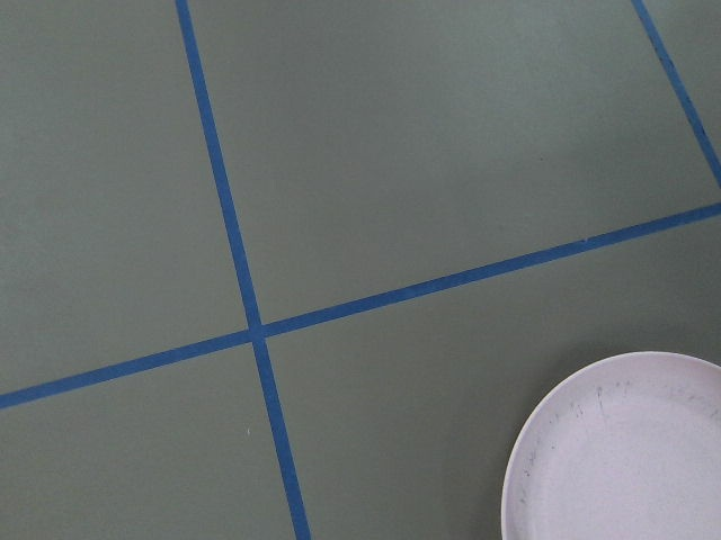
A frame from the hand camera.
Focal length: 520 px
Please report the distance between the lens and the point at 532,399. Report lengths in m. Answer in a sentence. The z-distance from the camera to the point at 532,399 is 0.388 m.
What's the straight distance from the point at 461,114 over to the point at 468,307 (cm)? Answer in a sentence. The estimated distance from the point at 468,307 to the point at 461,114 is 16.5 cm.
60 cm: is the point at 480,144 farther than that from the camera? No.
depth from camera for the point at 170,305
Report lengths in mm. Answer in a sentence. Looking through the camera, the point at 170,305 is about 394 mm away.
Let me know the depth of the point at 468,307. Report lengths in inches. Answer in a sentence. The point at 468,307 has a depth from the camera of 15.8 in.
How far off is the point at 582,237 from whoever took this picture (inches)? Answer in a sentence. The point at 582,237 has a depth from the camera of 16.5 in.
